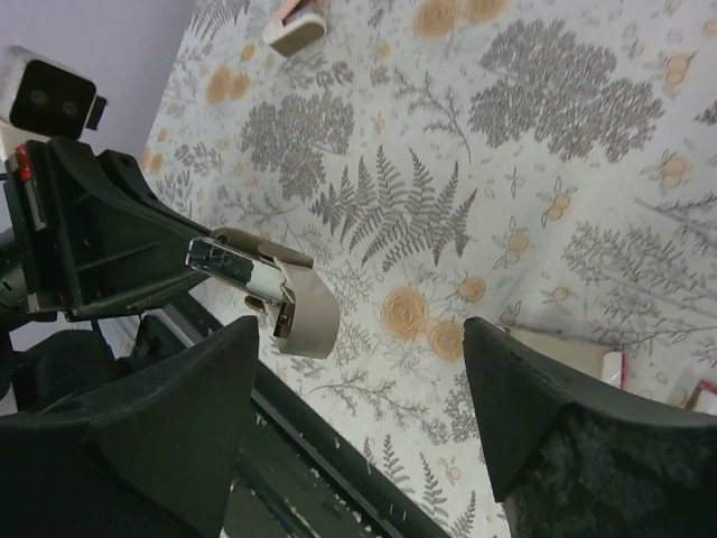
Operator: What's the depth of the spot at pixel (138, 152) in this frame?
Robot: It's roughly 63.7 centimetres from the lens.
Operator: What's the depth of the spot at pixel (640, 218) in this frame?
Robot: It's roughly 25.0 centimetres from the lens.
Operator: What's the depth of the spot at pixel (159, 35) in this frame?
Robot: It's roughly 59.0 centimetres from the lens.
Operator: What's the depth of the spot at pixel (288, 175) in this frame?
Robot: It's roughly 42.3 centimetres from the lens.
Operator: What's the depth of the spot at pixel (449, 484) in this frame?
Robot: It's roughly 29.8 centimetres from the lens.
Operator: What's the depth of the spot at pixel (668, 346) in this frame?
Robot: It's roughly 23.6 centimetres from the lens.
